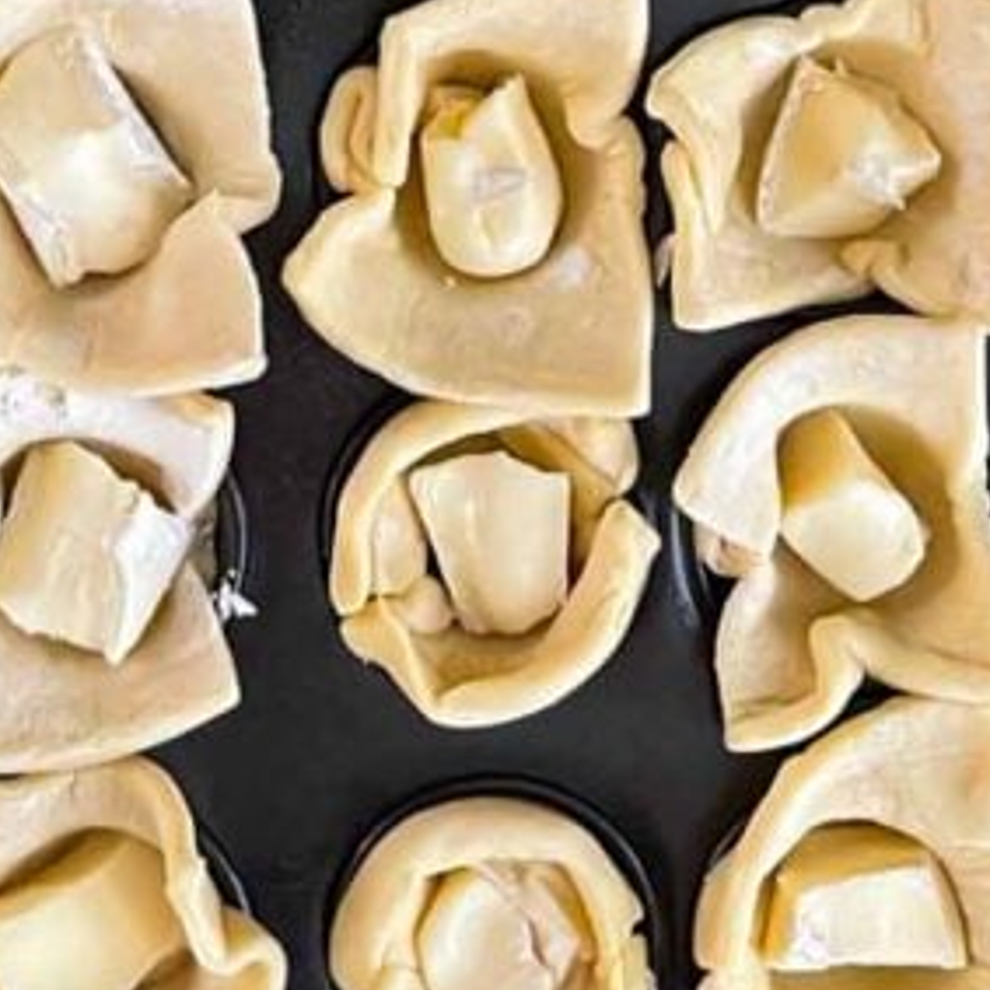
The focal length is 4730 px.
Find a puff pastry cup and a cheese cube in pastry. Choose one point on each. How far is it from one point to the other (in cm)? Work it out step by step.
Puff pastry cup: at (96, 152), depth ~ 70.8 cm
Cheese cube in pastry: at (75, 159), depth ~ 70.7 cm
Offset across the image ~ 0.3 cm
Depth offset = 70.8 - 70.7 = 0.1 cm
Distance = sqrt(offset across the image**2 + depth offset**2) = sqrt(0.3**2 + 0.1**2) = 0.3 cm
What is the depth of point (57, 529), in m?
0.708
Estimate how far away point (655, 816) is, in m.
0.723
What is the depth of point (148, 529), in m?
0.706
